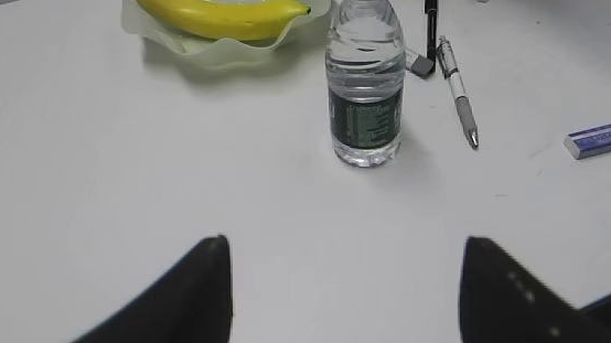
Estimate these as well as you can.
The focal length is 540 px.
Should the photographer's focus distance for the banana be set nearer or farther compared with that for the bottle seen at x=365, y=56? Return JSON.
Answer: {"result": "farther"}
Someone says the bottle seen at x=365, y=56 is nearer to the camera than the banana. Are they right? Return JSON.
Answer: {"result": "yes"}
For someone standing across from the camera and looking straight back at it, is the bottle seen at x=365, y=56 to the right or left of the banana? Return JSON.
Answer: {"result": "left"}
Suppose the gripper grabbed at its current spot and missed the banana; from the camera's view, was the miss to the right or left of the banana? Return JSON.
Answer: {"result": "right"}
